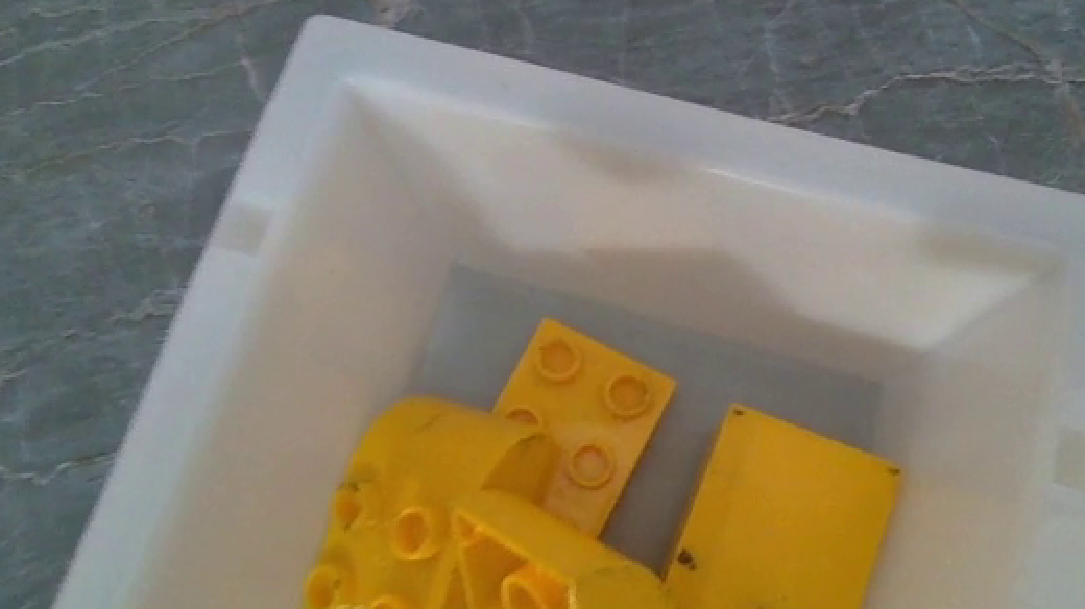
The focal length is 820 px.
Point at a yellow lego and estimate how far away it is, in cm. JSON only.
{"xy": [595, 399], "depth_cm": 16.9}
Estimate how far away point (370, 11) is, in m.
0.212
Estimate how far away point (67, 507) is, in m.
0.184
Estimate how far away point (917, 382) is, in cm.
15.1
